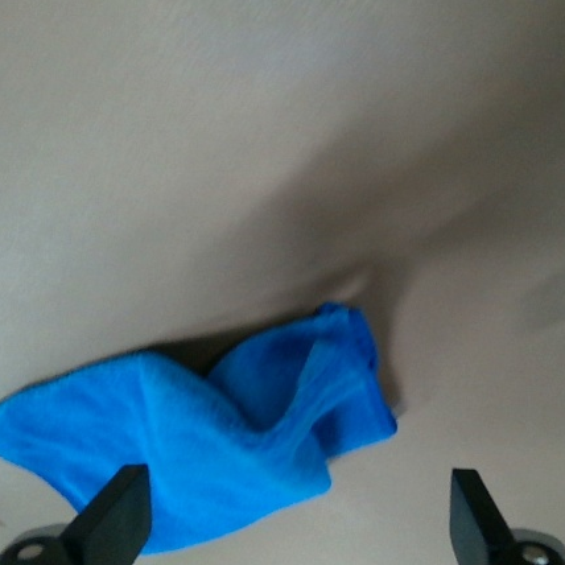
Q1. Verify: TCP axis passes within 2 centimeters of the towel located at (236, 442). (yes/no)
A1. no

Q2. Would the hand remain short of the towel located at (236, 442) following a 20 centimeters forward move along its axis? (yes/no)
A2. no

